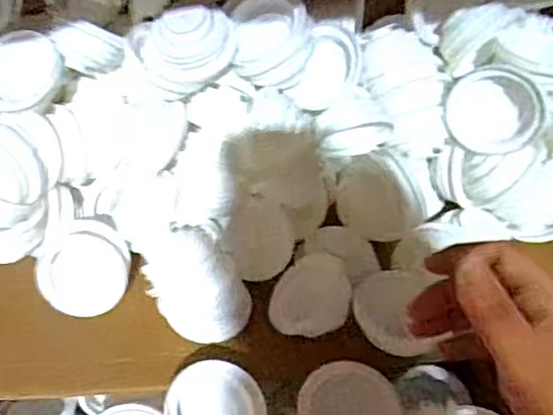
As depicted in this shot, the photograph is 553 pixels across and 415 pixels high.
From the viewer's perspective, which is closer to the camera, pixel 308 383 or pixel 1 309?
pixel 308 383

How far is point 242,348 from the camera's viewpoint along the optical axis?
1.777ft

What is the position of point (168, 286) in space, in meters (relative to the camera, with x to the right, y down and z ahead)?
(-0.102, 0.074, 0.528)

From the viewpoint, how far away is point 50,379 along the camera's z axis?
2.021 ft

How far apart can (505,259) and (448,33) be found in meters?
0.34

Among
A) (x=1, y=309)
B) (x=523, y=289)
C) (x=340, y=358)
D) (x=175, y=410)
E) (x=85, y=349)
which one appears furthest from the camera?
(x=85, y=349)

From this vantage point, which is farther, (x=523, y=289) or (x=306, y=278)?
(x=306, y=278)

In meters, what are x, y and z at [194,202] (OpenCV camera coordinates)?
(-0.078, -0.004, 0.534)

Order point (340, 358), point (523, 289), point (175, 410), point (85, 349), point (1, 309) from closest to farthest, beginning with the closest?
1. point (523, 289)
2. point (175, 410)
3. point (340, 358)
4. point (1, 309)
5. point (85, 349)

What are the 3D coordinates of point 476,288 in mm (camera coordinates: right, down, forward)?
(92, 38, 290)

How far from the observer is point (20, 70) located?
0.49 meters

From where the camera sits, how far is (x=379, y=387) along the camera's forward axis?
0.50 meters

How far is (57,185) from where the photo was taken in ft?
1.76

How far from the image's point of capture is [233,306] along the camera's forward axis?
1.765 ft

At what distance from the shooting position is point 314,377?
0.51m

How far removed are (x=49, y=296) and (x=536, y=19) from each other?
55.4 centimetres

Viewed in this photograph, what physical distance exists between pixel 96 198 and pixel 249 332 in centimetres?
20.4

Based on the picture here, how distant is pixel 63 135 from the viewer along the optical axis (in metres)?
0.54

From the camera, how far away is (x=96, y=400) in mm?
548

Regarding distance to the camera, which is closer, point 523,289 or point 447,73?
point 523,289

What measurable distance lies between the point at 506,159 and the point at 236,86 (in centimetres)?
26.6

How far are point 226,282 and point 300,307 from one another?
0.07 metres

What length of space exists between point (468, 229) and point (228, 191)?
0.810ft
